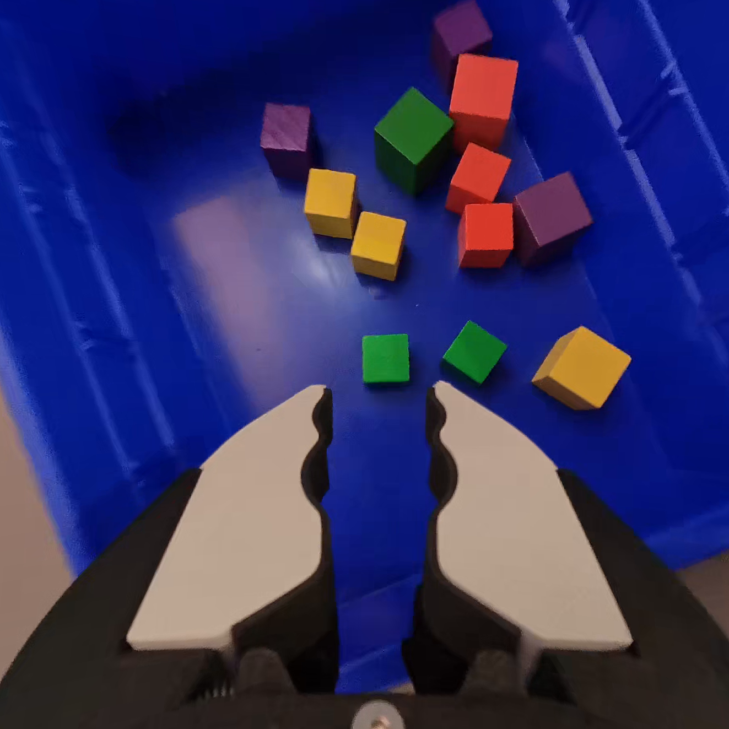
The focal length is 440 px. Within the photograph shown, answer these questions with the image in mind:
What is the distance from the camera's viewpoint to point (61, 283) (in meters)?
0.147

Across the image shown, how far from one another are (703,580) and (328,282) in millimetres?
224

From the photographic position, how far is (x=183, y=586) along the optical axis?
6.5cm

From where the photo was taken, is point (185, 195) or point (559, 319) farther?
point (185, 195)

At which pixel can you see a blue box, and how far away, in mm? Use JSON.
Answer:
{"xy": [38, 217], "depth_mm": 153}

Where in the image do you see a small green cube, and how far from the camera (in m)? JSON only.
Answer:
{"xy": [385, 358], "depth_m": 0.192}

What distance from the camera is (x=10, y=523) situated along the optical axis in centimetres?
21.1

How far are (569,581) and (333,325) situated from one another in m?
0.167

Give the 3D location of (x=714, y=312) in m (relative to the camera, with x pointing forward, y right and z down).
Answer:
(0.153, 0.121, -0.016)

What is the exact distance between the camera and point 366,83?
23.7 cm

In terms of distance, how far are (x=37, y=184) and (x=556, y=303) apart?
0.207 metres

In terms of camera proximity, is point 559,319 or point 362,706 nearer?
point 362,706

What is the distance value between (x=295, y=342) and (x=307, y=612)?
0.524ft

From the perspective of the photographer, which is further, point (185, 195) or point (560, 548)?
point (185, 195)

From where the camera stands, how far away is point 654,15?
0.148m

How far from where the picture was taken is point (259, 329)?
0.715ft

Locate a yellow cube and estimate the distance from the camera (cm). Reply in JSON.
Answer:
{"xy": [583, 366], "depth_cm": 18.1}

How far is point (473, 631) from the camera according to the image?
6.2 cm

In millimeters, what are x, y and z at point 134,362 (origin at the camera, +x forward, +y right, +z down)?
(163, -82, 1)

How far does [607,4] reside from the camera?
0.533ft
